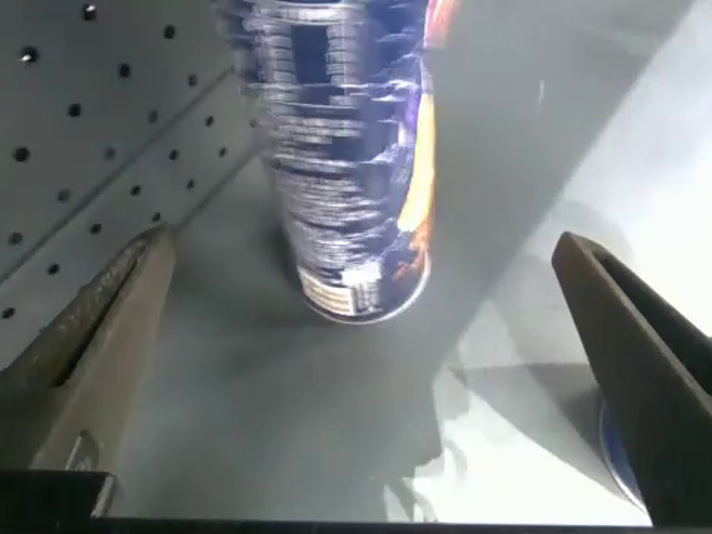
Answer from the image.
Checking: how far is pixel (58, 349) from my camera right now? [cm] 8.3
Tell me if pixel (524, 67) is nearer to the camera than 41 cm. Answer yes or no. Yes
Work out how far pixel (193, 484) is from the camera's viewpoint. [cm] 20.1
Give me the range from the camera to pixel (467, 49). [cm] 32.3
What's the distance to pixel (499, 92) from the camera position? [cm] 30.4
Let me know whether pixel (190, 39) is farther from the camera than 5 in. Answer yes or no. Yes
